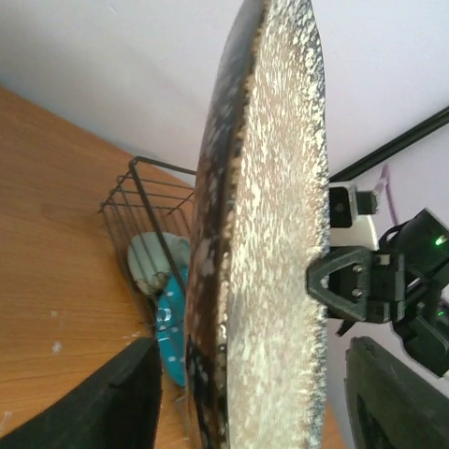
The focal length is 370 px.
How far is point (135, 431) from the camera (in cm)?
8.0
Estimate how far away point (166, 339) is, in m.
0.510
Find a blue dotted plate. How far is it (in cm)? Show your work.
Position in the image: (171, 301)
Endpoints: (170, 276), (170, 377)
Apparent span = 377 - 276 = 101 px
Actual span: about 13.9 cm
Depth = focal length * actual span / apparent span = 370 * 13.9 / 101 = 50.9 cm
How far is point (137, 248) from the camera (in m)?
0.536
